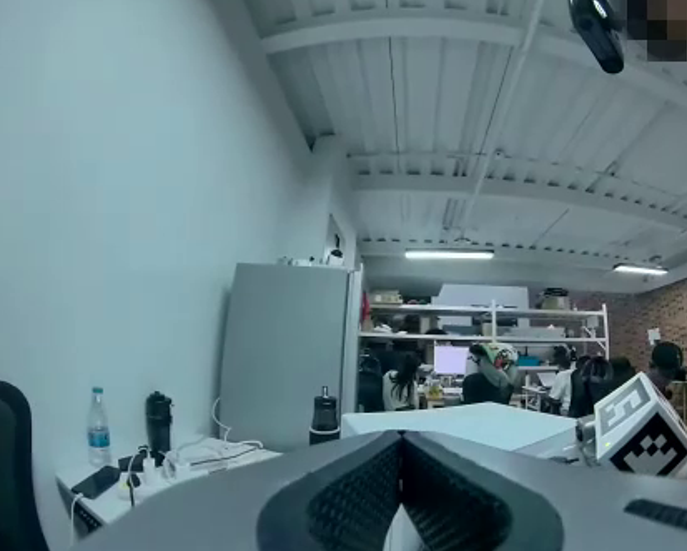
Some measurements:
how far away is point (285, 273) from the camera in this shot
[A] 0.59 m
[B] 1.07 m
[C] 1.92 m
[B]
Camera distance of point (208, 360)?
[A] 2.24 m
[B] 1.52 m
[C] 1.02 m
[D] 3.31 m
[C]
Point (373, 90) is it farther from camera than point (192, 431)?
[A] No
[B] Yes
[B]
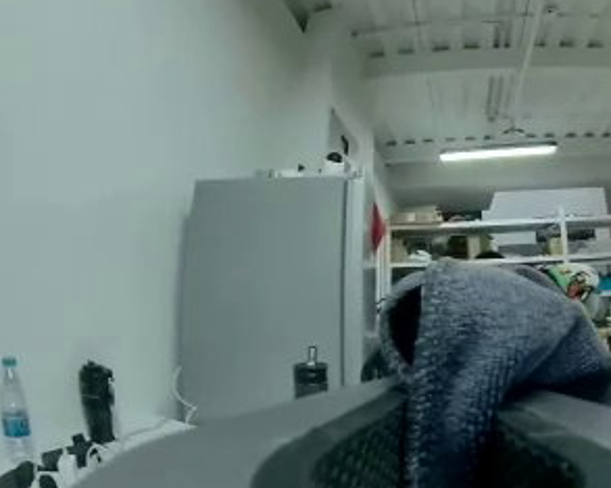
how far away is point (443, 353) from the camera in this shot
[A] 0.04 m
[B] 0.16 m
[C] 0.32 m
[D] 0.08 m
[D]
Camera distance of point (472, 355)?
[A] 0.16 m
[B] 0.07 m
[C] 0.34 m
[B]
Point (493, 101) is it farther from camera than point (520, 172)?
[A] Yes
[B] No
[B]
